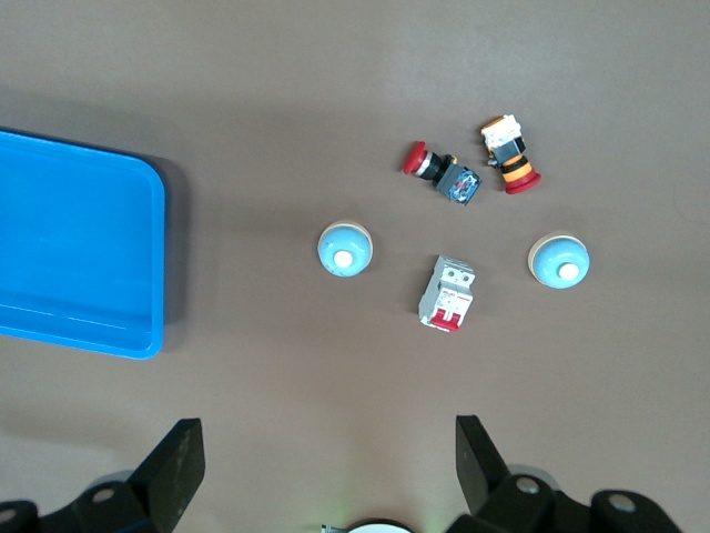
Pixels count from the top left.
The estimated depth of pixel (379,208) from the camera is fifty centimetres.
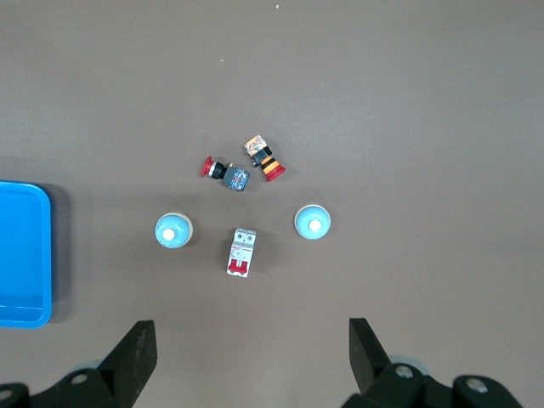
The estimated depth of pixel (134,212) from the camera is fifty-nine centimetres.
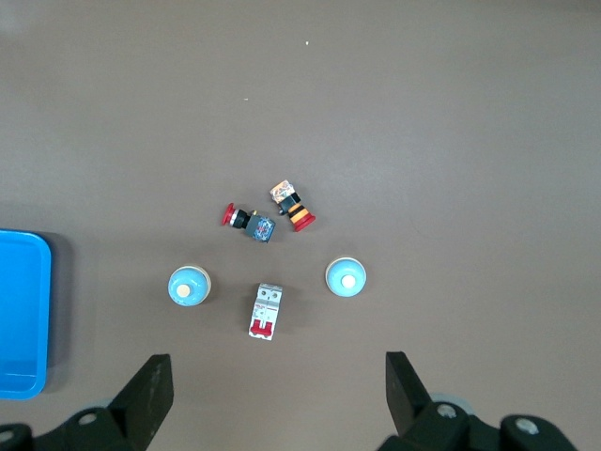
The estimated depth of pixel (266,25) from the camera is fifty-six centimetres.
